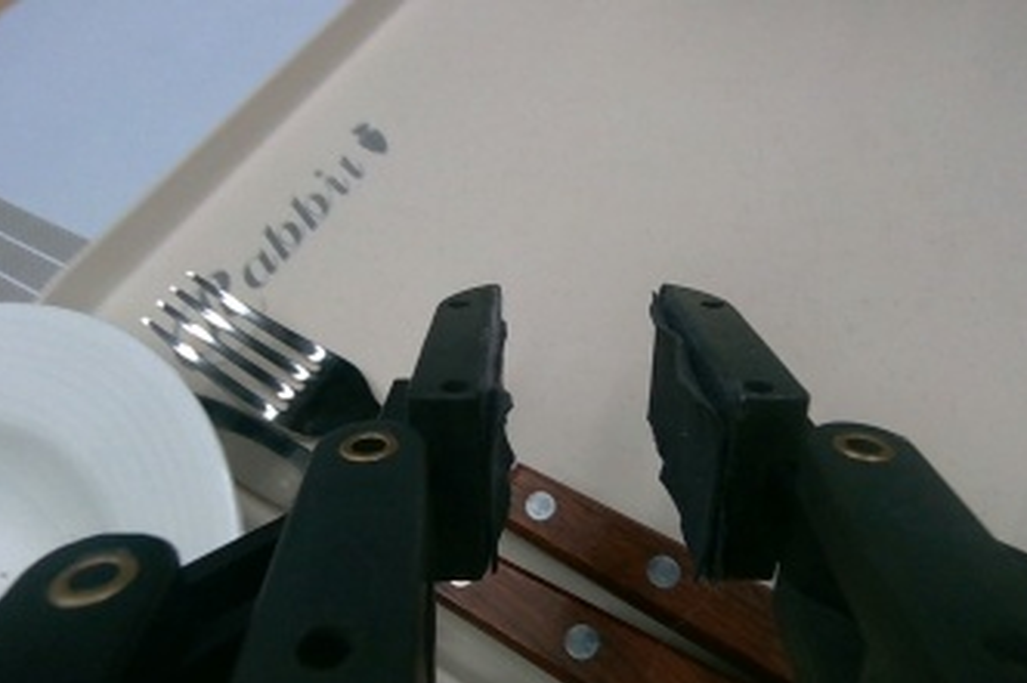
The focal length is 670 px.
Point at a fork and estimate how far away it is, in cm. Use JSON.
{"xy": [286, 378], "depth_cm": 17.4}
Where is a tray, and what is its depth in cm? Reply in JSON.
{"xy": [892, 168], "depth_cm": 17.4}
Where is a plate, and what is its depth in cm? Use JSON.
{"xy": [51, 446], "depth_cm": 14.8}
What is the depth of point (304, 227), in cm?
20.7
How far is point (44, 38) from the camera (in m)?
0.325
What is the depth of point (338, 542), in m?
0.061
